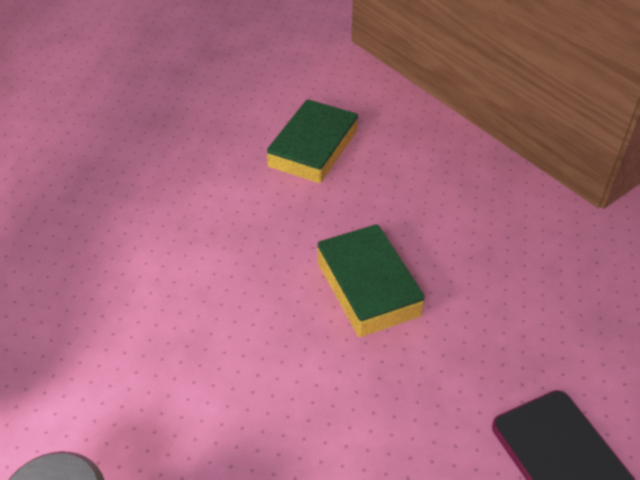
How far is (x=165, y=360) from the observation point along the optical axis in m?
0.69

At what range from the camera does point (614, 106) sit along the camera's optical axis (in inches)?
29.36

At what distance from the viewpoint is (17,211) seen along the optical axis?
0.82 metres

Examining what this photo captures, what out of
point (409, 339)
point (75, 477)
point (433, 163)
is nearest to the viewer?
point (75, 477)

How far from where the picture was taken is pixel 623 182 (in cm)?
81.3

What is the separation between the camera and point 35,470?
0.49 meters

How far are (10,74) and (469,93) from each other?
569 millimetres

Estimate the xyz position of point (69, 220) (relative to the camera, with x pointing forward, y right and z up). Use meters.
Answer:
(0.809, -0.259, 0.020)

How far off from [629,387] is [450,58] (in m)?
0.42

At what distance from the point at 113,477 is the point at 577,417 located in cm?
37.8

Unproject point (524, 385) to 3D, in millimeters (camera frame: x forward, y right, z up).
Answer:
(675, 176, -125)

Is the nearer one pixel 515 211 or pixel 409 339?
pixel 409 339

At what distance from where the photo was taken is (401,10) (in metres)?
0.93

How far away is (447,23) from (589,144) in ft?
0.70

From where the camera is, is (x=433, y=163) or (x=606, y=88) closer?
(x=606, y=88)

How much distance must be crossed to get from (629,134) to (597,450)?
0.31m

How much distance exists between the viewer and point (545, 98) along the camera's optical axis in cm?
81.1

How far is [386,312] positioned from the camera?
695 millimetres

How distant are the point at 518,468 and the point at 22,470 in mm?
369

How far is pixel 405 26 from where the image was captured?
93.6 centimetres

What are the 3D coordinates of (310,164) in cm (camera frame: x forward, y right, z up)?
(83.2, -1.0, 8.0)

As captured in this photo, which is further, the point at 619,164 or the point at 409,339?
the point at 619,164

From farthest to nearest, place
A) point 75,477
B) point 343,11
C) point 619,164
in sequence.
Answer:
point 343,11
point 619,164
point 75,477
